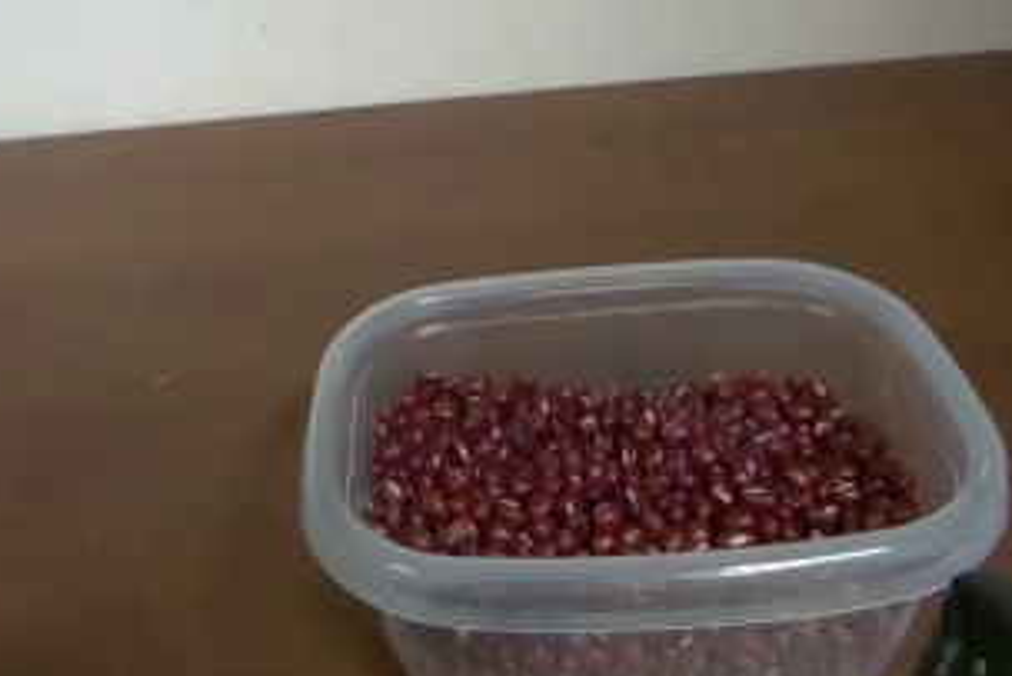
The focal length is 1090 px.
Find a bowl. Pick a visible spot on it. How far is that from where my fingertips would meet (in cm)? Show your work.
Where the fingertips would meet: pixel (414, 618), depth: about 9.5 cm
Bowl: pixel (687, 637), depth: about 23.6 cm
Ahead = object depth - fingertip depth = 23.6 - 9.5 = 14.1 cm
Right of the fingertips: about 6.0 cm
Down from the fingertips: about 5.6 cm
Total distance = sqrt(ahead^2 + right^2 + down^2) = sqrt(14.1^2 + 6.0^2 + 5.6^2) = 16.3 cm
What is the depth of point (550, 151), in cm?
55.6
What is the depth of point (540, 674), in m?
0.249
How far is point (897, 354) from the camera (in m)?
0.279
